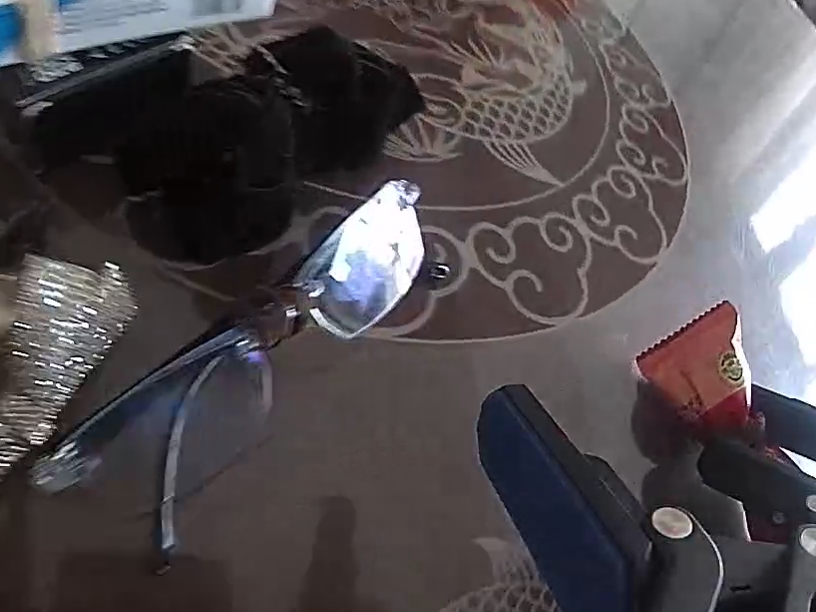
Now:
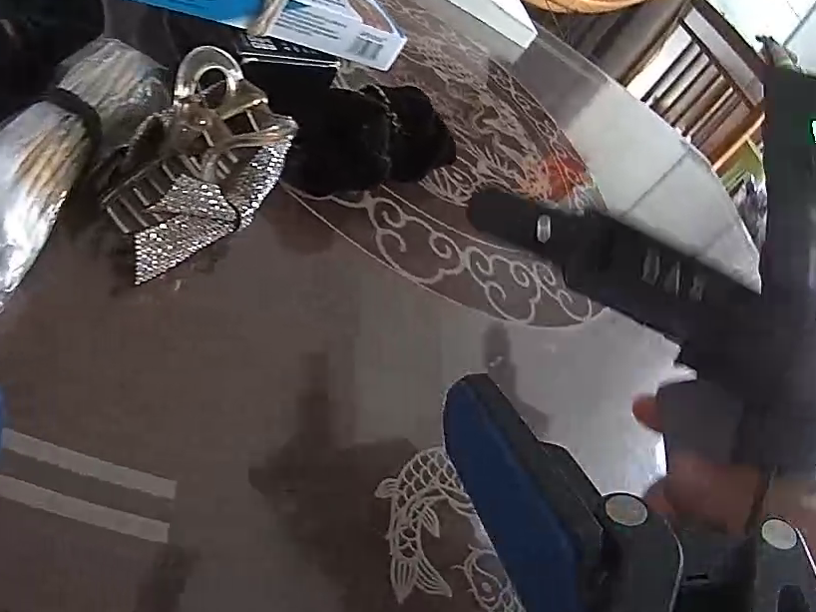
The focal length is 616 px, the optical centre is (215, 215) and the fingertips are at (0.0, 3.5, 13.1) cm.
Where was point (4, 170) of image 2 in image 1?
out of view
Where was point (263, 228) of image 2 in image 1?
[127, 363]
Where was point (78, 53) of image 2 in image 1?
out of view
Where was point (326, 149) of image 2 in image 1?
[182, 203]
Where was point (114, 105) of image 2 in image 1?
out of view
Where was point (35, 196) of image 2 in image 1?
out of view
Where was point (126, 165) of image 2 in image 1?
out of view
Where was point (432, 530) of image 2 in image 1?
out of view
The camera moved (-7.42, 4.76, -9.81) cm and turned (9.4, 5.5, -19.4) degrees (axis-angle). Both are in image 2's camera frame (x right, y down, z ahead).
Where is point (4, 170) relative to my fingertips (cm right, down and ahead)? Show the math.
Match in image 1: out of view, so can't triangulate
Depth by eye ≈ 17.3 cm
Right of the camera ≈ -6.2 cm
Down from the camera ≈ -1.3 cm
From the fingertips = (right, down, depth) - fingertips = (-6.2, -1.3, 17.3) - (0.0, 3.5, 13.1) = (-6.2, -4.8, 4.2) cm
Between the fingers? no
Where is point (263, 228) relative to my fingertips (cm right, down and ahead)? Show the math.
Match in image 1: (127, 363)
Lens distortion: small
With the camera's turn undone = (127, 363) rotated by (-9.4, -5.5, 19.4) degrees = (-5, 426)
Parallax in x = -5 - 263 = -268 px
Pixels from centre = -5 - 215 = -220 px
Depth = (focal length * move right - pixels from centre * move ahead) / parallax = (616 * (-7.42) - (-220) * (-9.81)) / (-268) = (-4570.72 - 2158.2) / (-268) = -6728.92 / (-268) = 25.1 cm
Right of the camera = (x - centre x) * depth / focal length = (263 - 215) * 25.1 / 616 = 2.0 cm
Down from the camera = (y - centre y) * depth / focal length = (228 - 215) * 25.1 / 616 = 0.5 cm
From the fingertips = (right, down, depth) - fingertips = (2.0, 0.5, 25.1) - (0.0, 3.5, 13.1) = (2.0, -3.0, 12.0) cm
Between the fingers? no
